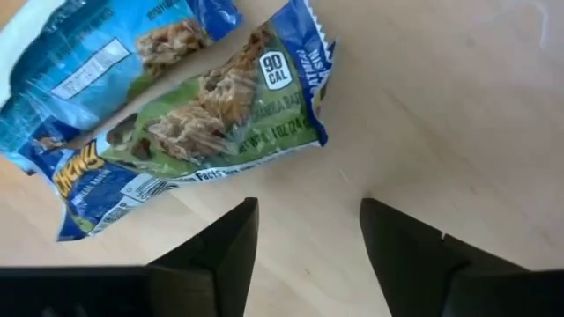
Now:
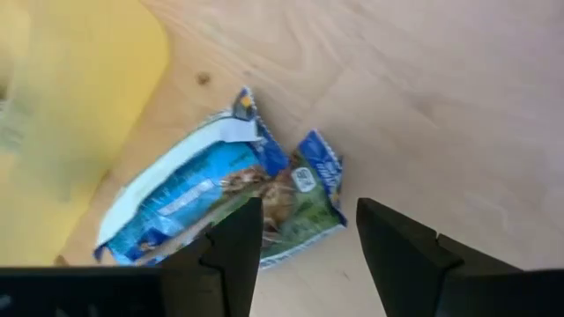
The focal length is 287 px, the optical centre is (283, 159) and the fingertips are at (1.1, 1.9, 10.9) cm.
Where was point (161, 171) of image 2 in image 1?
[32, 22]
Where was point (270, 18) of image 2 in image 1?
out of view
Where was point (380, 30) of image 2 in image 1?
out of view
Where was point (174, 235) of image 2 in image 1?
[87, 129]
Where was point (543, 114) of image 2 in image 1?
out of view
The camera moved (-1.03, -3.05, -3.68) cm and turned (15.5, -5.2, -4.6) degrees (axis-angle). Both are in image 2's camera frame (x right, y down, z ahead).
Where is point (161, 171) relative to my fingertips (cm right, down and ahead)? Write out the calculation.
In image 1: (32, 22)
Lens distortion: small
With the camera's turn undone = (32, 22) rotated by (-15.5, 5.2, 4.6) degrees = (100, 99)
Parallax in y = 99 - 171 = -72 px
Pixels from centre = 99 - 159 = -60 px
Depth = (focal length × move down - pixels from centre × move ahead) / parallax = (287 × (-3.05) - (-60) × (-3.68)) / (-72) = (-875.35 - 220.8) / (-72) = -1096.15 / (-72) = 15.2 cm
Right of the camera = (x - centre x) × depth / focal length = (161 - 283) × 15.2 / 287 = -6.5 cm
Down from the camera = (y - centre y) × depth / focal length = (171 - 159) × 15.2 / 287 = 0.6 cm
From the fingertips = (right, down, depth) - fingertips = (-6.5, 0.6, 15.2) - (1.1, 1.9, 10.9) = (-7.6, -1.3, 4.3) cm
Between the fingers? no
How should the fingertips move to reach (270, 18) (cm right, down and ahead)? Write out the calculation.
In image 1: out of view, so can't triangulate
Depth ≈ 12.5 cm
Right of the camera = (x - centre x) × depth / focal length = (270 - 283) × 12.5 / 287 = -0.6 cm
Down from the camera = (y - centre y) × depth / focal length = (18 - 159) × 12.5 / 287 = -6.1 cm
From the fingertips = (right, down, depth) - fingertips = (-0.6, -6.1, 12.5) - (1.1, 1.9, 10.9) = (-1.7, -8.0, 1.6) cm
Between the fingers? no
